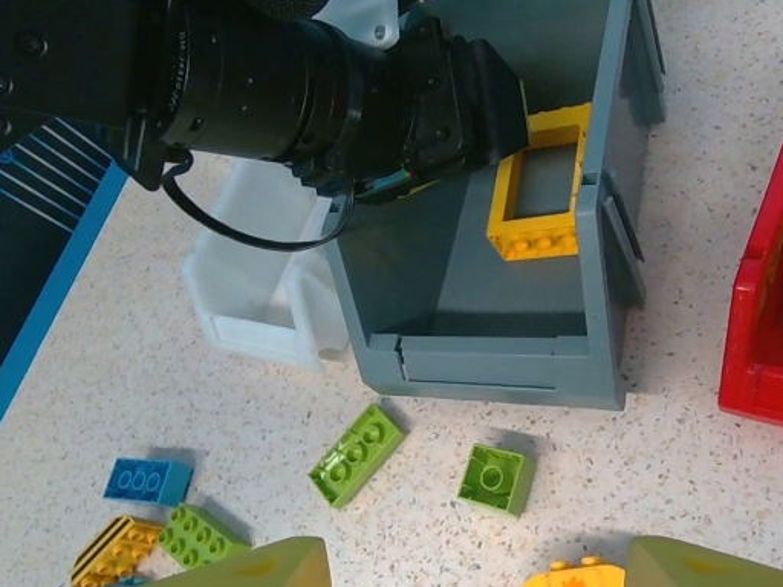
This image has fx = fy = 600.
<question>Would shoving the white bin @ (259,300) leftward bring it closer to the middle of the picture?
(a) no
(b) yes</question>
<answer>a</answer>
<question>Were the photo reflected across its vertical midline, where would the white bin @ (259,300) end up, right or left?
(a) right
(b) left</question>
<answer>a</answer>
